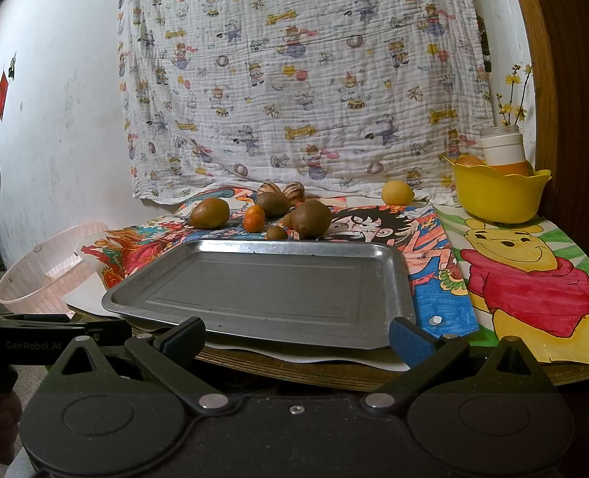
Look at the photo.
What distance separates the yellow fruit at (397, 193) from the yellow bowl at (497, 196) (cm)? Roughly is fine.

roughly 19 cm

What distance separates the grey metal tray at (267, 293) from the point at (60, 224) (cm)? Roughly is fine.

roughly 142 cm

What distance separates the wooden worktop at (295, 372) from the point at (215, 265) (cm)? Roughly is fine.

roughly 20 cm

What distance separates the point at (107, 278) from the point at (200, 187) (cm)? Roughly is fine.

roughly 45 cm

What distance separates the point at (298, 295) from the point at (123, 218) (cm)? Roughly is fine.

roughly 90 cm

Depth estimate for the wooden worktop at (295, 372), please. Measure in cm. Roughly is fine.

roughly 19 cm

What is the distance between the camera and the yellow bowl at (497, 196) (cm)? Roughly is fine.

roughly 37 cm

